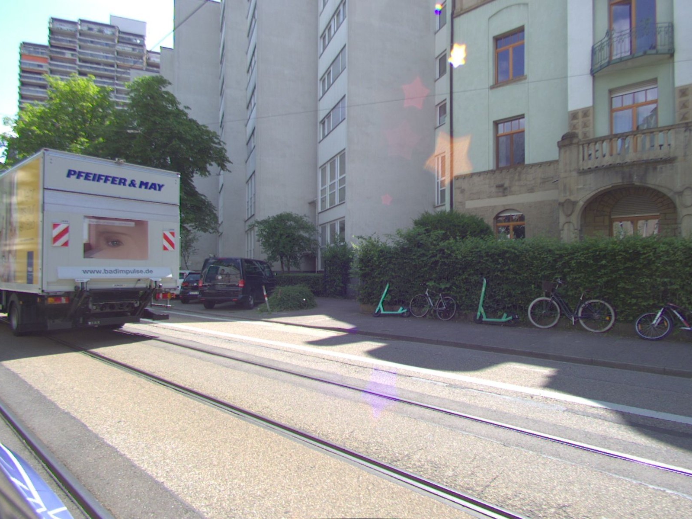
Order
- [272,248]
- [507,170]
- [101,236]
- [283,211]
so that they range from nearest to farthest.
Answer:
[101,236] → [507,170] → [272,248] → [283,211]

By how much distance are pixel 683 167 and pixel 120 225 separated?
45.2ft

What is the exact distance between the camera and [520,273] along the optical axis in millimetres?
10563

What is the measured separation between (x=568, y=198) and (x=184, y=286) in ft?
37.9

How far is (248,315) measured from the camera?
14.7 meters

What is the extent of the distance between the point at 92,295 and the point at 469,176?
14.5m

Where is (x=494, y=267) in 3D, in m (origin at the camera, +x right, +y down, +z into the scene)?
(3.80, 0.20, 10.89)

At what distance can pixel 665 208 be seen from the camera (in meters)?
12.9

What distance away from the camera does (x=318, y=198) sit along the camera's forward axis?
2848 cm

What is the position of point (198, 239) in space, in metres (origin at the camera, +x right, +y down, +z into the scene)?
(-3.02, -0.40, 9.00)

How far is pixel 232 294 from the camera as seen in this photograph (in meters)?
16.0

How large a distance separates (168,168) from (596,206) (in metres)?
13.1

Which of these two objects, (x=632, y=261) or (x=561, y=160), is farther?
(x=561, y=160)

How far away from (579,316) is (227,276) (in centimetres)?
1172

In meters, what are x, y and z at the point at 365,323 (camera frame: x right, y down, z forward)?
(0.52, 1.68, 11.61)

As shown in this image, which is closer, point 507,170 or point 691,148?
point 691,148

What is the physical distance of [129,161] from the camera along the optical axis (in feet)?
26.2

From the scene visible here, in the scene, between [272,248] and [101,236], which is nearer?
[101,236]

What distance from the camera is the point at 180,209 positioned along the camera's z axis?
8742mm

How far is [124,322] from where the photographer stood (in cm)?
795

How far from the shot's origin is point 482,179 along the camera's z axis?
57.7 feet

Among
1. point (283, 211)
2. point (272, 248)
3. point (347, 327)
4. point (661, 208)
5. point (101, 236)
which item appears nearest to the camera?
point (101, 236)

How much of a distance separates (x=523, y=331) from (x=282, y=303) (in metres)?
8.90
